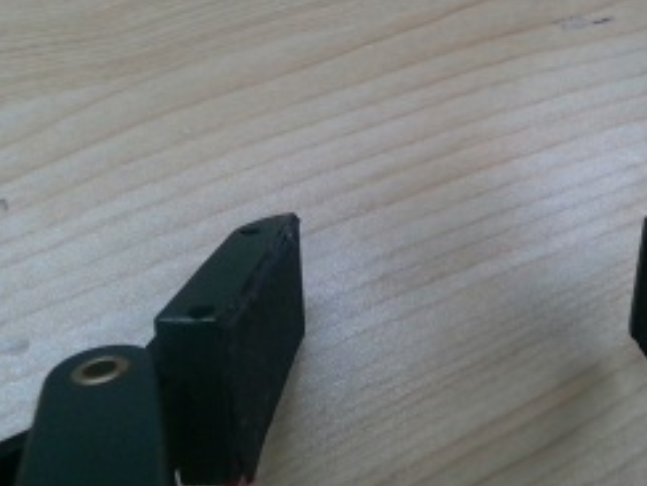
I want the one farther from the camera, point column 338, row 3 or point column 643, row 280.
It's point column 338, row 3.
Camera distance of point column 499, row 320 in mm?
Maybe 112 mm.
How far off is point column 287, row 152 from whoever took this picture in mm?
Approximately 132 mm.
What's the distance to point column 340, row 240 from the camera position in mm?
About 121 mm from the camera.
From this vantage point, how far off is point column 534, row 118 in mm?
Roughly 137 mm.
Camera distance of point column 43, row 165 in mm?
The camera is 131 mm from point column 43, row 165.
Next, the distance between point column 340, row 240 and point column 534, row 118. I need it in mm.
Around 59 mm, point to point.
